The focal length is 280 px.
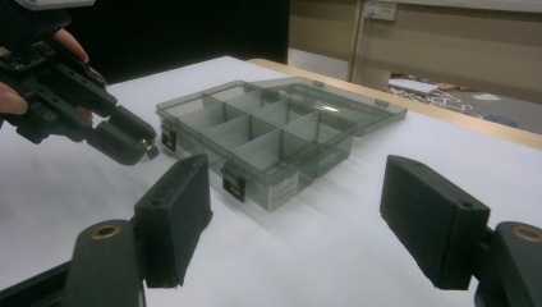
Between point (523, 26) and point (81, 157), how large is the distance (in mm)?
1656

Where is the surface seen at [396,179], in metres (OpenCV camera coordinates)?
(0.044, 0.009, 0.098)

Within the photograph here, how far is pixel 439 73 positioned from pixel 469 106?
704mm

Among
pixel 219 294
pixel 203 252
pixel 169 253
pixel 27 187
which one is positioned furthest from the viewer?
pixel 27 187

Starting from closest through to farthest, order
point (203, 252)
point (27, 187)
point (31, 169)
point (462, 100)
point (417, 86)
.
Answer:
point (203, 252) < point (27, 187) < point (31, 169) < point (462, 100) < point (417, 86)

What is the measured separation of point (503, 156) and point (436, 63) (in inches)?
54.72

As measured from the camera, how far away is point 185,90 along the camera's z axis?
472 millimetres

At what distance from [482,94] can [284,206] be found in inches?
100.31

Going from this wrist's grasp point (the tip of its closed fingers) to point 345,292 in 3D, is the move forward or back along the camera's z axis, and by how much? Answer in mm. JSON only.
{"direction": "forward", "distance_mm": 68}

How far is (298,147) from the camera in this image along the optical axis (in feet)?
0.88

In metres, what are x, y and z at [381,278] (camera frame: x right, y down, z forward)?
(0.076, 0.085, 0.189)

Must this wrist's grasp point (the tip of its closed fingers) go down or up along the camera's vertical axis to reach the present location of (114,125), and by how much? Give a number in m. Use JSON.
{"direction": "up", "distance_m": 0.030}

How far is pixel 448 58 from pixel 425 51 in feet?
0.38

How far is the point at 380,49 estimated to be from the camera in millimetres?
1610

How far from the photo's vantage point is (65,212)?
24.1cm

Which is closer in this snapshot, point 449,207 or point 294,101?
point 449,207

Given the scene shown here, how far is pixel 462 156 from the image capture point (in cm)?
30.7

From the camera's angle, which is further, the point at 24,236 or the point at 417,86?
the point at 417,86

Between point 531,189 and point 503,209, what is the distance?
0.165 feet

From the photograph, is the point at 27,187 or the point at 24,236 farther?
the point at 27,187

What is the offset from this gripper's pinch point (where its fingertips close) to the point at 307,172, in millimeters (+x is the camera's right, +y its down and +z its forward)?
(24, 10, 138)

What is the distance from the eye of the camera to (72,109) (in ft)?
0.66

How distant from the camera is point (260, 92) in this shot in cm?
36.9

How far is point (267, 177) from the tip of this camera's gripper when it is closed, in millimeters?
104

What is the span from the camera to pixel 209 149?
265 millimetres

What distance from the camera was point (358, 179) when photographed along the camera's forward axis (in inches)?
10.89

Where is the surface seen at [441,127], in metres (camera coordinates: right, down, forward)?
(0.226, -0.035, 0.365)
